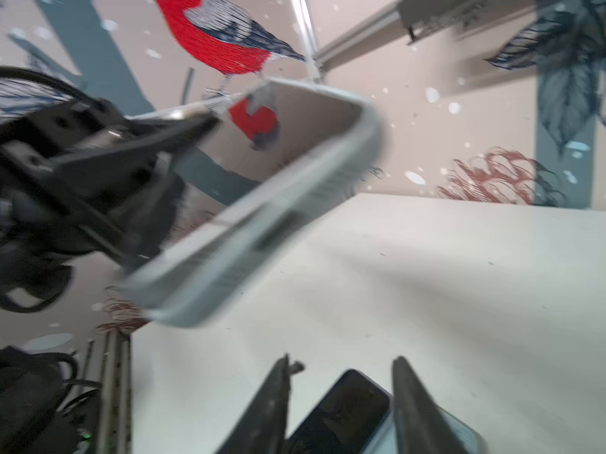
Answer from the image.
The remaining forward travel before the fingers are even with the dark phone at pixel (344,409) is 4 in.
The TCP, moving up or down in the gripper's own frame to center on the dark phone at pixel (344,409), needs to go 8 in down.
